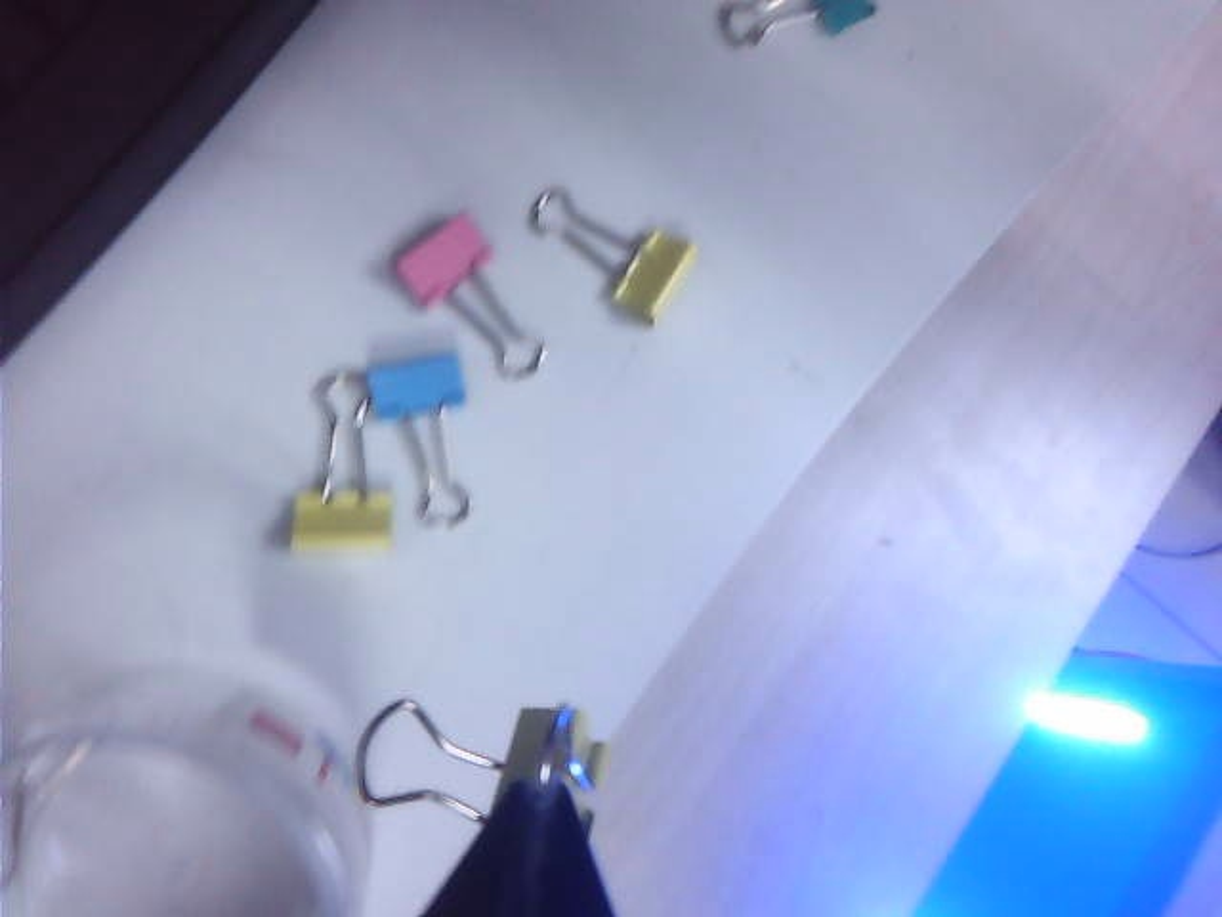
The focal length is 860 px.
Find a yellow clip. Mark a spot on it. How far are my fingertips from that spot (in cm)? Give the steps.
Where the fingertips would meet: at (542, 808), depth: about 9.5 cm
Yellow clip: at (350, 520), depth: about 23.8 cm
Ahead = object depth - fingertip depth = 23.8 - 9.5 = 14.3 cm
Right of the fingertips: about -6.7 cm
Down from the fingertips: about -2.2 cm
Straight-line distance = sqrt(ahead^2 + right^2 + down^2) = sqrt(14.3^2 + (-6.7)^2 + (-2.2)^2) = 15.9 cm
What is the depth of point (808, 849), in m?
0.326
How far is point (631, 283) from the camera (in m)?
0.262
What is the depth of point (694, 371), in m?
0.269
